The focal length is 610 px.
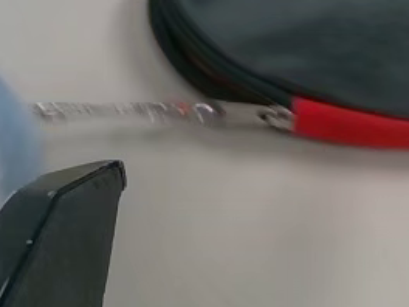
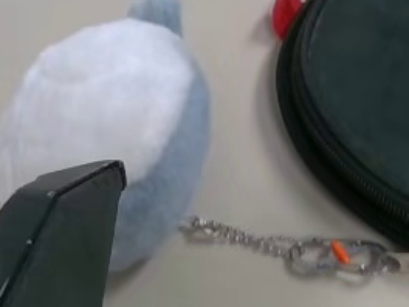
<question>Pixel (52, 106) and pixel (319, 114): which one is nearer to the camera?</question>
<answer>Pixel (52, 106)</answer>
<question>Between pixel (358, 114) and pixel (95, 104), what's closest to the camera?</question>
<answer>Pixel (95, 104)</answer>
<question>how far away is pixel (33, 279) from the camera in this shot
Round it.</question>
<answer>7 cm</answer>
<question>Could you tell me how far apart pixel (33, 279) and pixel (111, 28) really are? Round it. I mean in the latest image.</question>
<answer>14 cm</answer>
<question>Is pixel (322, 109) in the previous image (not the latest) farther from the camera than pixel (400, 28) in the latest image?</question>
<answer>No</answer>
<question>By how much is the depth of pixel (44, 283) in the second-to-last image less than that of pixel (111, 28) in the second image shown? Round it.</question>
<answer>13 cm</answer>
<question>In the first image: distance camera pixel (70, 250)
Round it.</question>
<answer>8 cm</answer>
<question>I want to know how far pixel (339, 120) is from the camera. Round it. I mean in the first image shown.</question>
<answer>22 cm</answer>
